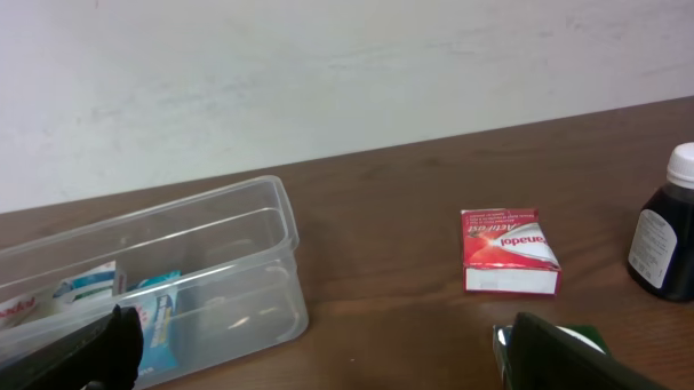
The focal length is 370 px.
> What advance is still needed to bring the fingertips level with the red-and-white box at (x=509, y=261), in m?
about 0.178 meters
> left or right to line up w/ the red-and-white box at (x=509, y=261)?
right
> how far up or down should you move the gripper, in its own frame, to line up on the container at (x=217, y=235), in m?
down: 0.115 meters
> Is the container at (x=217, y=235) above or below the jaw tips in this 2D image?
above
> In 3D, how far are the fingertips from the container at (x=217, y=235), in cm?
about 30.5 centimeters
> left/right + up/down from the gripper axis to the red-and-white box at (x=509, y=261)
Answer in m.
right: 0.146 meters / down: 0.092 meters
